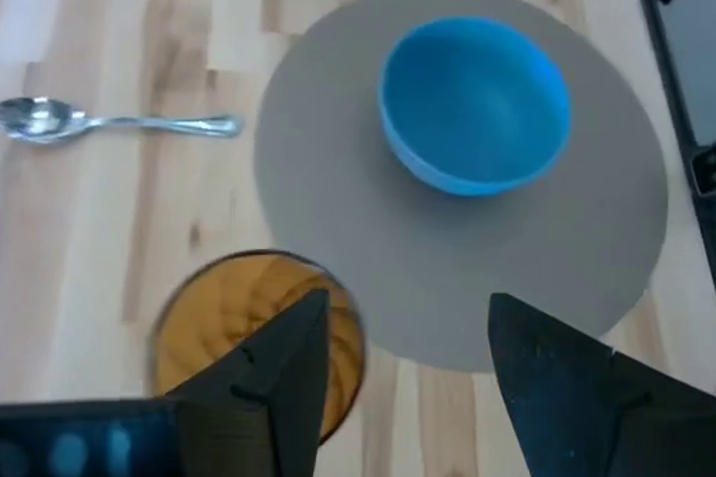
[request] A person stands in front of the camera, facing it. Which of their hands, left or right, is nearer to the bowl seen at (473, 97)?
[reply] left
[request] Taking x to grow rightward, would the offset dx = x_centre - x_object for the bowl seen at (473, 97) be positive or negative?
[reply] negative
